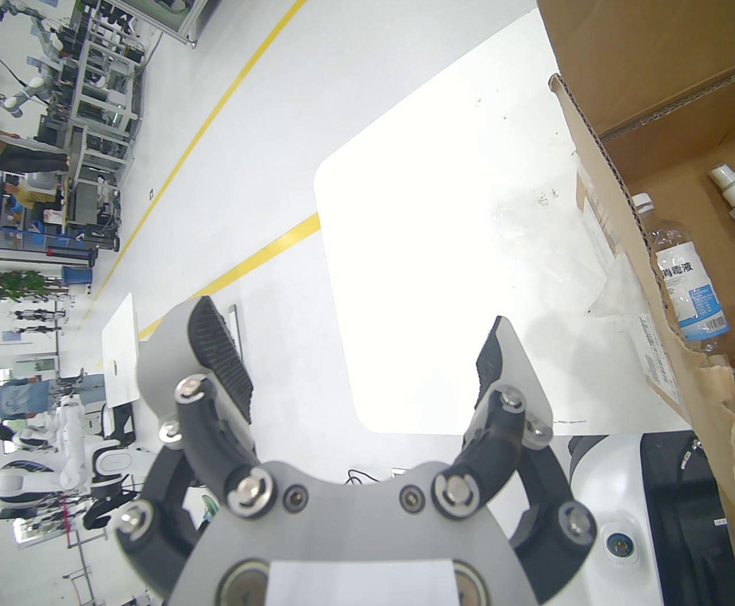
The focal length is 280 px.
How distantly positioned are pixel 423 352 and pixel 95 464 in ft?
6.356

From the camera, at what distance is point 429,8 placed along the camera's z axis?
1.078 m

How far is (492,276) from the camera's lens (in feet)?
1.326

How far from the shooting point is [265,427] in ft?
5.579

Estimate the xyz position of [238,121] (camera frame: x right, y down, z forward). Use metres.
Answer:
(-0.858, -1.325, 1.910)

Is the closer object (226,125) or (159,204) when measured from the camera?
(226,125)

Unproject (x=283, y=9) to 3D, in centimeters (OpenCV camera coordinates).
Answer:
(-47.6, -191.4, 163.2)

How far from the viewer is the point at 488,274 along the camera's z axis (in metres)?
0.408

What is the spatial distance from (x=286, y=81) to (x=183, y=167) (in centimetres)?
144.2

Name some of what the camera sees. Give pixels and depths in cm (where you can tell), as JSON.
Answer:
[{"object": "labelled bottle", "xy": [685, 286]}, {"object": "box wall", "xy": [630, 68], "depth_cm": 16.4}]

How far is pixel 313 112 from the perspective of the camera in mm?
1471

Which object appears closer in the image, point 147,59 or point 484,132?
point 484,132

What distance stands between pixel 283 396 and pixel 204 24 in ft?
11.052

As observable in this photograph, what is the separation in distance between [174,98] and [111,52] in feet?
6.118

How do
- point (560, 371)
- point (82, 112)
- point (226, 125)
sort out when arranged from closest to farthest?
1. point (560, 371)
2. point (226, 125)
3. point (82, 112)

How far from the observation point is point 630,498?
1.587ft

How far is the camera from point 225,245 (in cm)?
199.2

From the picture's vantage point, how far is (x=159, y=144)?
284.7cm
